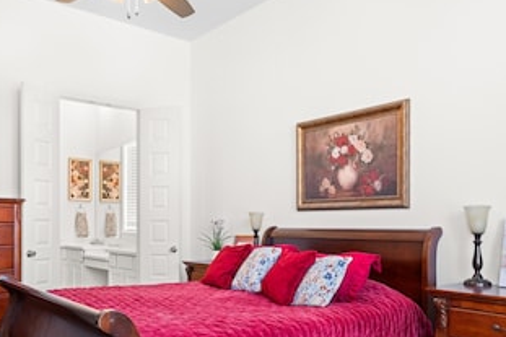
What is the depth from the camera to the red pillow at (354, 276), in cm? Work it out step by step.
Edge pixels: (351, 251), (351, 299)
Real size parallel to the image plane ≈ 29.6 cm
Size in pixels = 299 − 251 = 48 px
Focal length ≈ 510 px
Distance = focal length × real size ÷ size in pixels = 510 × 29.6 ÷ 48 = 314.5 cm
